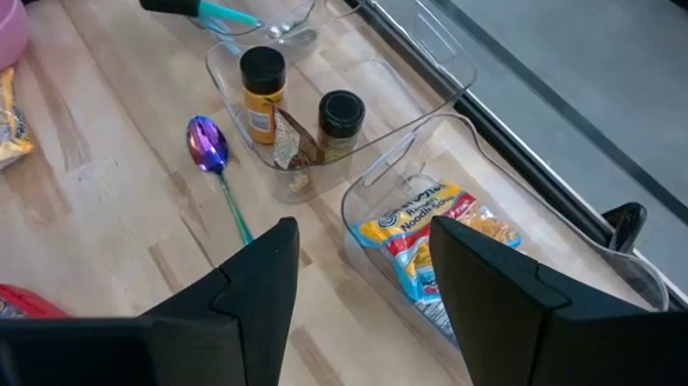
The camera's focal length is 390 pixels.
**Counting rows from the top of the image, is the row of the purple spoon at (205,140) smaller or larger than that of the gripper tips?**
smaller

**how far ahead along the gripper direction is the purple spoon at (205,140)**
31.5 centimetres

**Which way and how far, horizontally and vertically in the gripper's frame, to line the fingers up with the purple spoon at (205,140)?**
15.6 centimetres to the left and 6.1 centimetres down

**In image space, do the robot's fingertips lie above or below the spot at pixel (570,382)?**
above

